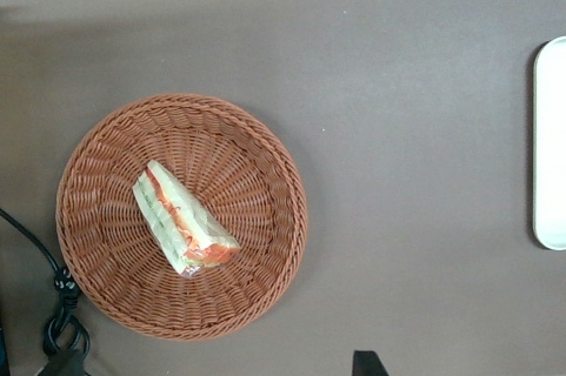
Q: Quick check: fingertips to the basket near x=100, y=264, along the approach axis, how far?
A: Something like 39.4 centimetres.
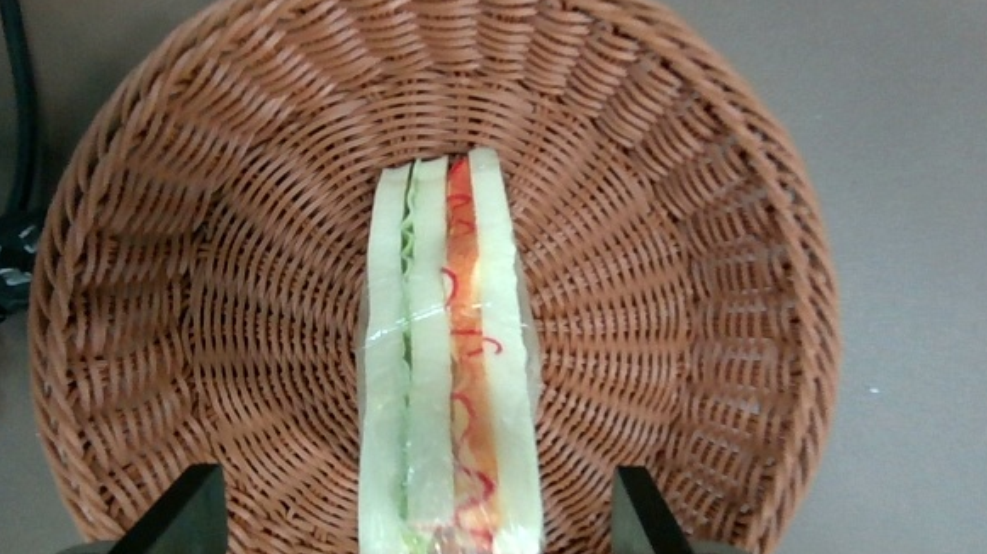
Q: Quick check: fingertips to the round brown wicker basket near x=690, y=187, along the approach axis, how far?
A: Something like 10.9 centimetres.
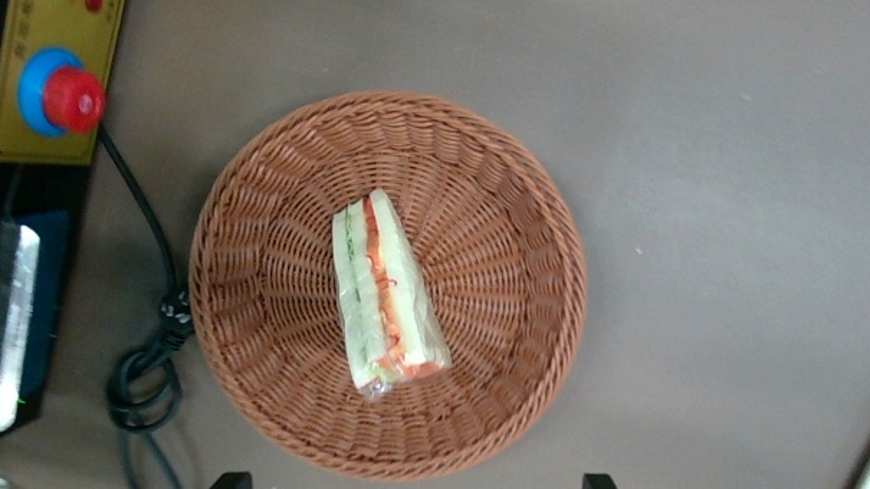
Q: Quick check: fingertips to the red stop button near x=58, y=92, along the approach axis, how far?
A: Something like 22.1 centimetres.
